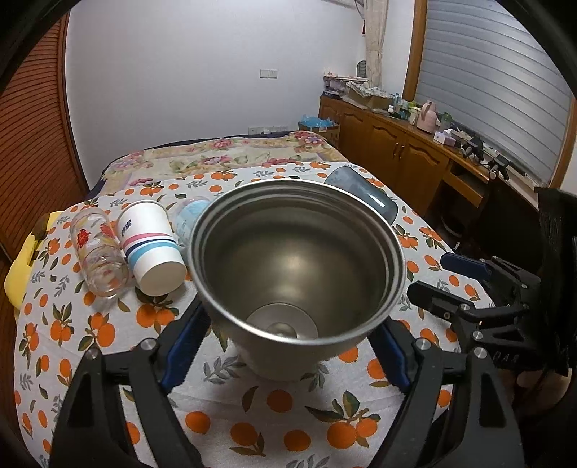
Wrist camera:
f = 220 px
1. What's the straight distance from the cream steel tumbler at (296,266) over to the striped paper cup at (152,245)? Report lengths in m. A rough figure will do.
0.14 m or so.
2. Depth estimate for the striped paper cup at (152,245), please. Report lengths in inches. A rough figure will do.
Estimated at 7 in.
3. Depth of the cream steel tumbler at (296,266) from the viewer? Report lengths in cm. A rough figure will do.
It's 14 cm away.
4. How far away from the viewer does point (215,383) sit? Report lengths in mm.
146 mm, roughly.
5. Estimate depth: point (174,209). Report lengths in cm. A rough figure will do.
30 cm or so.
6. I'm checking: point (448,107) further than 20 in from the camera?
yes
